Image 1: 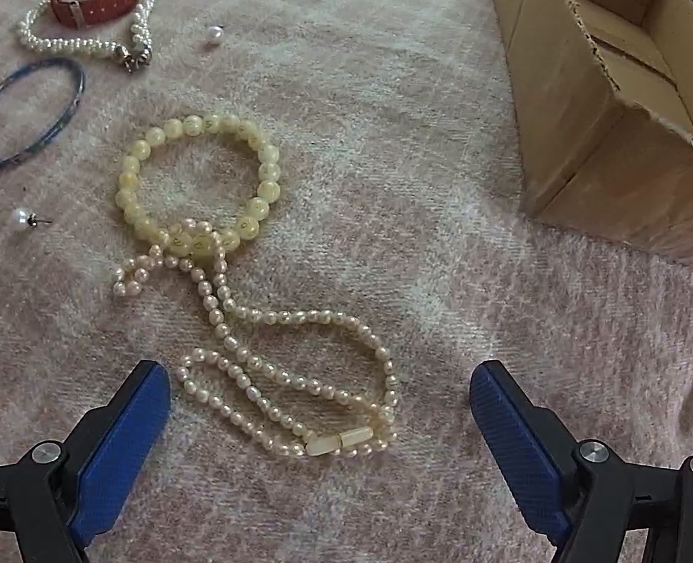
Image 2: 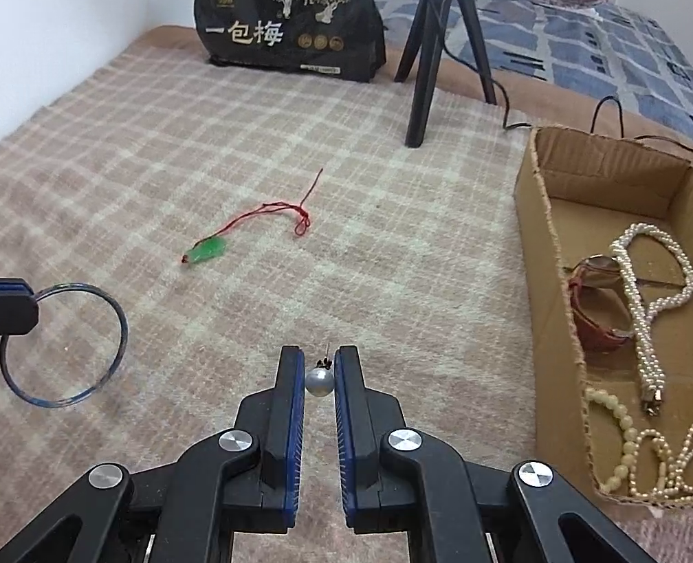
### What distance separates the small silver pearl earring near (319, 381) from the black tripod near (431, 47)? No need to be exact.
0.32 m

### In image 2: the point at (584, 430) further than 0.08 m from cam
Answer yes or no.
yes

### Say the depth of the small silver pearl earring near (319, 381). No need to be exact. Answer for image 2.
0.12 m

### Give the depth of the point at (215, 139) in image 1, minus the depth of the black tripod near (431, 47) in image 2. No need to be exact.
-0.18 m

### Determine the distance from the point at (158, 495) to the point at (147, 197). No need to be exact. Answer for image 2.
0.30 m

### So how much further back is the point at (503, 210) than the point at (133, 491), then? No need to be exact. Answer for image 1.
0.05 m

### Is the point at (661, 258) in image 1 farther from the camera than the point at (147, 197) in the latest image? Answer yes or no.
no

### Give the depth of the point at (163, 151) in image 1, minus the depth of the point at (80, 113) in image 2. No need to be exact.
-0.28 m

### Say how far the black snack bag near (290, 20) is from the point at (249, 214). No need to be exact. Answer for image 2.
0.27 m

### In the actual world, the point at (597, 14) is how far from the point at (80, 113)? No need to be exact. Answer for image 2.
1.20 m

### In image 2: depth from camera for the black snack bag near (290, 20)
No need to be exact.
0.41 m

